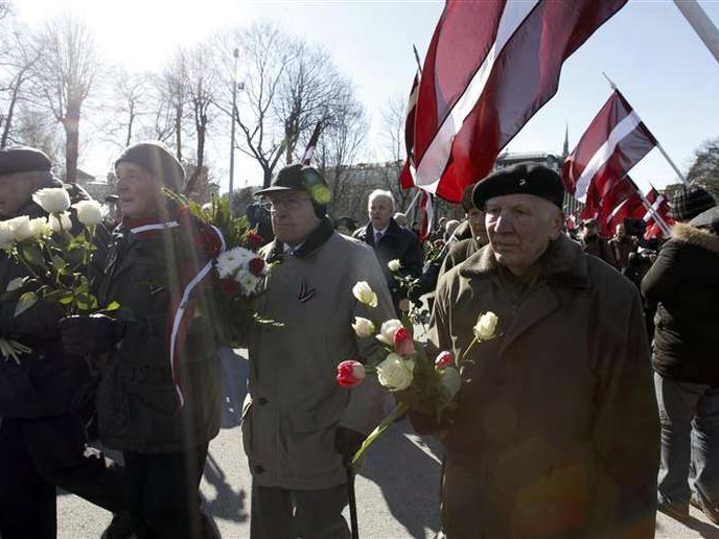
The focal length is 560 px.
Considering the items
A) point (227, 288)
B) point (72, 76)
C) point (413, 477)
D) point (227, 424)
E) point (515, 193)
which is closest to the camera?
point (515, 193)

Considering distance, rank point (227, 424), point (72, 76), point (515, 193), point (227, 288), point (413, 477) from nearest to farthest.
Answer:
point (515, 193) < point (227, 288) < point (413, 477) < point (227, 424) < point (72, 76)

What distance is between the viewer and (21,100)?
89.5ft

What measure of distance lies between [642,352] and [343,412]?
133 centimetres

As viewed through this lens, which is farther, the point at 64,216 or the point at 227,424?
the point at 227,424

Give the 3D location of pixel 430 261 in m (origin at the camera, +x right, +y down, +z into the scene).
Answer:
(0.72, -0.08, 5.74)

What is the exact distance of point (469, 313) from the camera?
213 cm

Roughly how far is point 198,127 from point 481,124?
98.2 ft

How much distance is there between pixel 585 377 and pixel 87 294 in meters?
2.06

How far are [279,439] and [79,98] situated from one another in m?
30.2

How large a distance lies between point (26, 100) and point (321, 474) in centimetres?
3059

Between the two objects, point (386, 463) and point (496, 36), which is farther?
point (386, 463)

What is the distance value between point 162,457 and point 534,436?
173cm

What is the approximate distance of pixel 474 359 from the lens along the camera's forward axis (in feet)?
6.67

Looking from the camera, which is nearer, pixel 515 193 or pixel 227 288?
pixel 515 193

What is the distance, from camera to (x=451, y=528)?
6.83ft

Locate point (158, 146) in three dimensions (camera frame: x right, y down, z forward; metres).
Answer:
(-1.01, -0.61, 2.84)

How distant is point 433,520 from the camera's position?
149 inches

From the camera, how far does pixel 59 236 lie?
8.95 feet

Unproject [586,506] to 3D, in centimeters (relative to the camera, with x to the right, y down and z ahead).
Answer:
(79, 82, 192)

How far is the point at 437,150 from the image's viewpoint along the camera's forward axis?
309cm

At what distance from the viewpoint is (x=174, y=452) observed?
8.77ft

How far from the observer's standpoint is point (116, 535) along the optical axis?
3429mm
